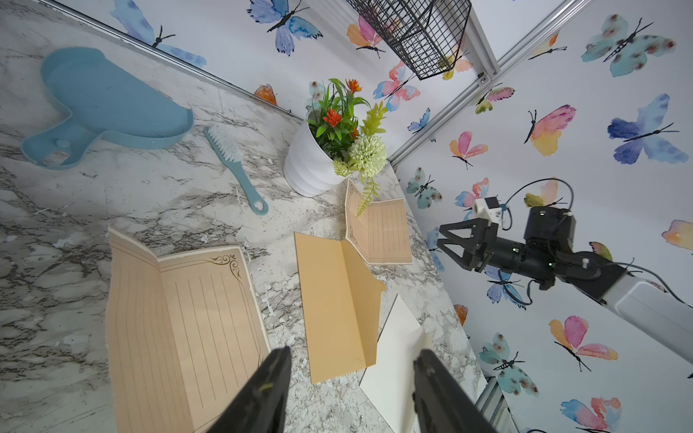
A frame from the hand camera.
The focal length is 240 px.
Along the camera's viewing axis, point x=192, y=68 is 0.45 m out.
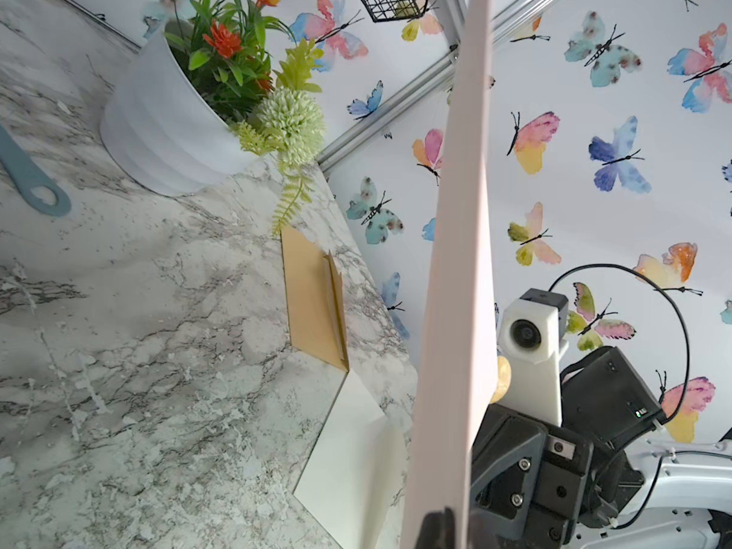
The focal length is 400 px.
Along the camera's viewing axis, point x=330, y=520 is 0.42 m out.
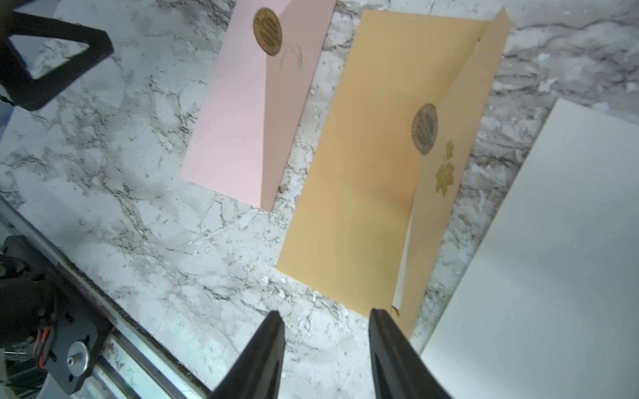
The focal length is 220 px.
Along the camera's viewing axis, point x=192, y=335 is 0.20 m out.
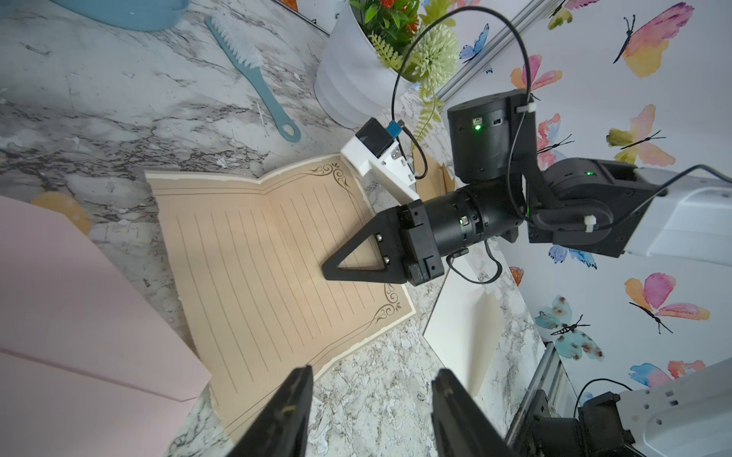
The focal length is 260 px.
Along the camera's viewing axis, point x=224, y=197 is 0.23 m out.
